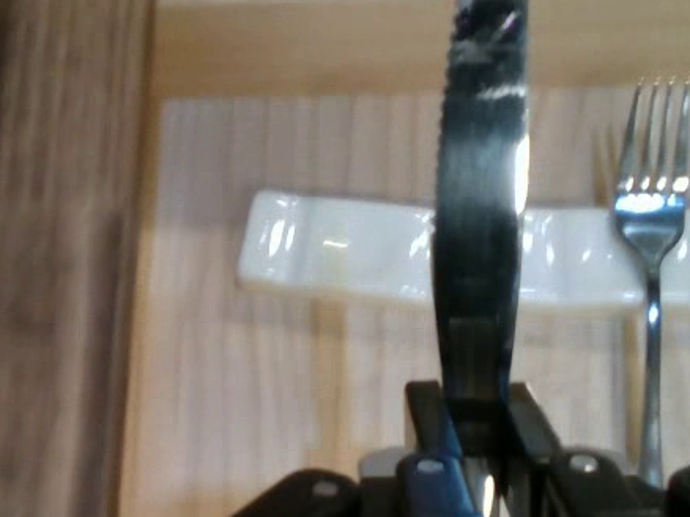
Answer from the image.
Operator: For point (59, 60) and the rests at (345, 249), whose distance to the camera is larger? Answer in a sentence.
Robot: Between point (59, 60) and the rests at (345, 249), the more distant from the lens is the rests at (345, 249).
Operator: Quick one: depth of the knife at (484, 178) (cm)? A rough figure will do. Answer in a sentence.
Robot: The estimated depth of the knife at (484, 178) from the camera is 16 cm.
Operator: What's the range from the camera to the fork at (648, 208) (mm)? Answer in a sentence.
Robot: The estimated depth of the fork at (648, 208) from the camera is 391 mm.
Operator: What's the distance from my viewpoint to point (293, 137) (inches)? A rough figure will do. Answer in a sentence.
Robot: Point (293, 137) lies at roughly 17 in from the camera.
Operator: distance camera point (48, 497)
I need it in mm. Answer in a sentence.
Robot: The camera sees point (48, 497) at a depth of 305 mm.
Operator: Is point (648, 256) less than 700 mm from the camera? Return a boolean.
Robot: true
